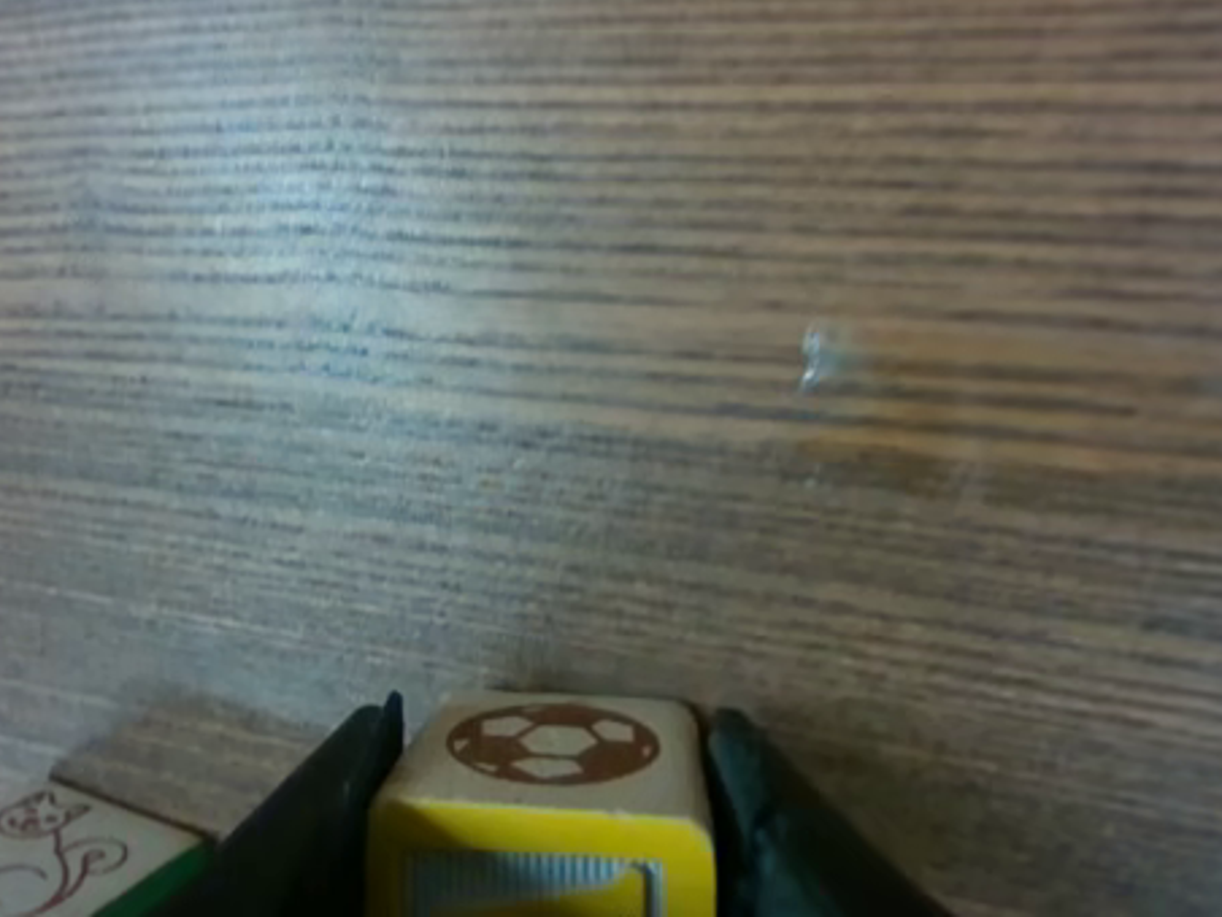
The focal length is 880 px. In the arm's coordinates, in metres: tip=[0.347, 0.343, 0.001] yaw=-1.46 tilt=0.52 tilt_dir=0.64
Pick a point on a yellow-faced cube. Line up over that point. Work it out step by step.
Yellow-faced cube: at (539, 818)
Where the gripper would land: (548, 749)
Error right in the picture ≈ 0.005 m
Error up in the picture ≈ 0.000 m
Picture right, in the arm's axes = (cos(yaw), sin(yaw)) = (cos(-1.46), sin(-1.46)) = (0.111, -0.994)
Picture up, in the arm's axes = (-sin(yaw), cos(yaw)) = (0.994, 0.111)
Move = error right · picture right + error up · picture up = 0.005 · (0.111, -0.994) + 0.000 · (0.994, 0.111) = (0.001, -0.005) m
Target = tip + move = (0.347, 0.343) + (0.001, -0.005) = (0.348, 0.338) m
Distance to move = √(0.001² + (-0.005)²) = 0.005 m
Lined up already (within 0.02 m)? 0.005 < 0.02, so yes
